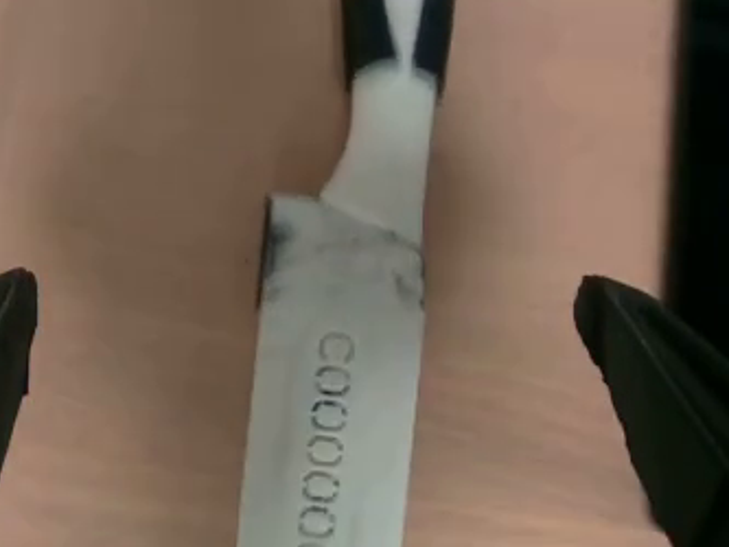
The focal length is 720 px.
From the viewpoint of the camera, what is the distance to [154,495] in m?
0.21

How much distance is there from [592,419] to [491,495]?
0.04m

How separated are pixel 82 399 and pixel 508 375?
13.7cm

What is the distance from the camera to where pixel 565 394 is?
0.25 m

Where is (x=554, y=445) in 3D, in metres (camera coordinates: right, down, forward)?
(0.061, 0.056, 0.242)

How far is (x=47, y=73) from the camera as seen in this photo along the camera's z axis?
0.21 m

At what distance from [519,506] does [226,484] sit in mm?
94

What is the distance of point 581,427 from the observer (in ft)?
0.81

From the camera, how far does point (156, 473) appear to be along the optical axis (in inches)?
8.35

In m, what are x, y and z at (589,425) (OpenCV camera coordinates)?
(0.073, 0.050, 0.246)

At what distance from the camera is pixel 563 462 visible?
0.24 metres

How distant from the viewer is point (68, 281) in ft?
0.71

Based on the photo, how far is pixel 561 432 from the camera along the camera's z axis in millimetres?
243

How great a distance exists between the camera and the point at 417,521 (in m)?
0.23

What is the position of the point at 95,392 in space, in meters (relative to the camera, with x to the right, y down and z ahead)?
(-0.084, 0.037, 0.213)

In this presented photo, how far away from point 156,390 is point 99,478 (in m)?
0.03
